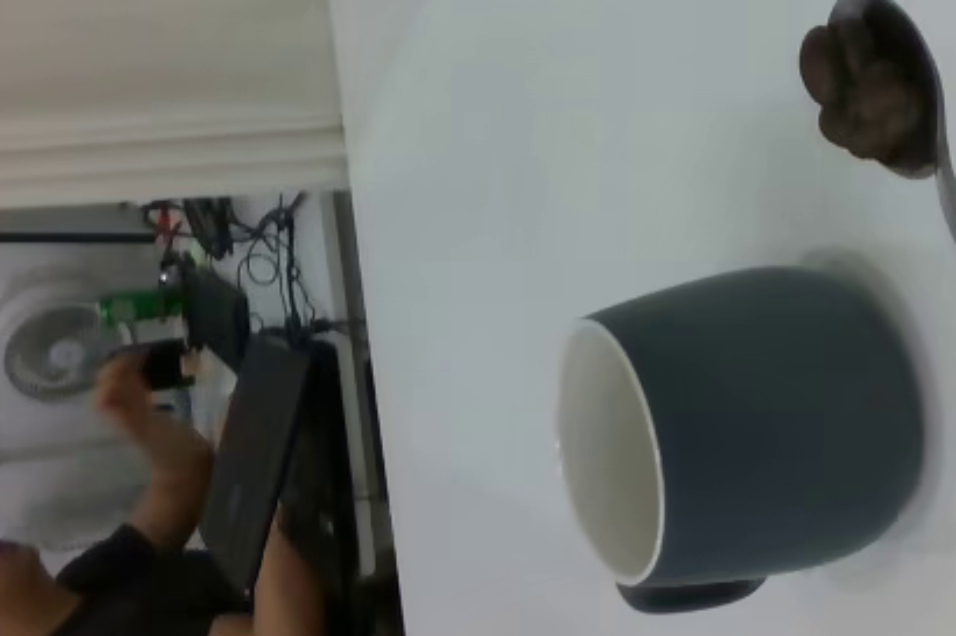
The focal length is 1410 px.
Operator: Is the coffee cup at (x=786, y=422) more than 8 cm wide, edge to edge? Yes or no?
Robot: yes
Operator: Tell me if the grey cup at (x=740, y=425) would slide into a 5 cm opening without touching the sides. Yes or no?
Robot: no
Operator: What is the true 3D distance from the coffee cup at (x=786, y=422) to the grey cup at (x=740, y=425)?
Robot: Somewhere around 1.5 cm.
Operator: Looking at this photo, what's the depth of the coffee cup at (x=786, y=422)?
Robot: Close to 39.4 cm.
